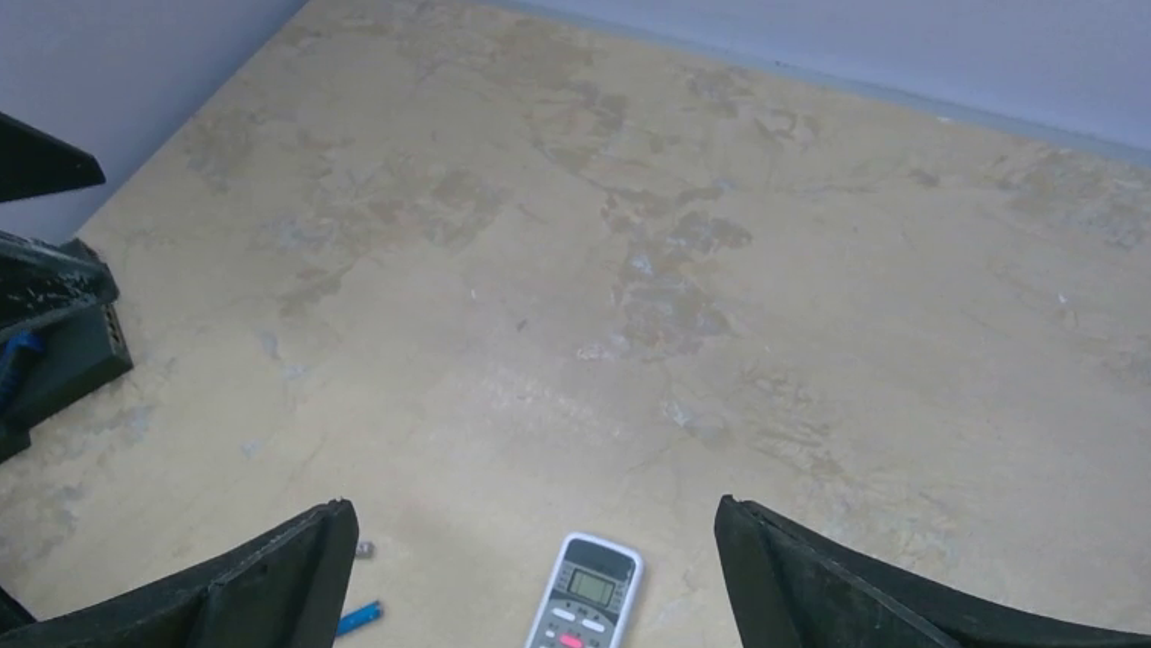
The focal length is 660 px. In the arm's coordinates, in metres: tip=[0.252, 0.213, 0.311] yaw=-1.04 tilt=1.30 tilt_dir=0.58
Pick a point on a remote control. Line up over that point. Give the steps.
Remote control: pixel (573, 639)
Spot straight below the gripper: (622, 631)
Offset right in the picture ≈ -0.029 m
Offset up in the picture ≈ -0.005 m
Picture right, in the arm's axes = (cos(yaw), sin(yaw)) = (cos(-1.04), sin(-1.04)) = (0.506, -0.862)
Picture up, in the arm's axes = (-sin(yaw), cos(yaw)) = (0.862, 0.506)
Move = offset right × picture right + offset up × picture up = -0.029 × (0.506, -0.862) + (-0.005) × (0.862, 0.506) = (-0.019, 0.022) m
New position = tip + move = (0.252, 0.213) + (-0.019, 0.022) = (0.233, 0.235) m
Length of the move = √((-0.019)² + 0.022²) = 0.029 m
Lined up before moving (within 0.02 m)? 0.029 ≥ 0.02, so no
